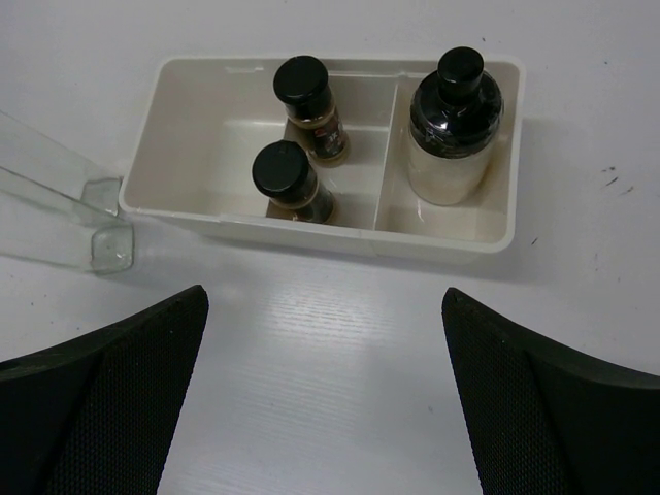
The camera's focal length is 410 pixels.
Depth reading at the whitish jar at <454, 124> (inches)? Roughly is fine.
10 inches
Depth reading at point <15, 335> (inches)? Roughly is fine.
16 inches
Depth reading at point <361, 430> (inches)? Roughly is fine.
13 inches
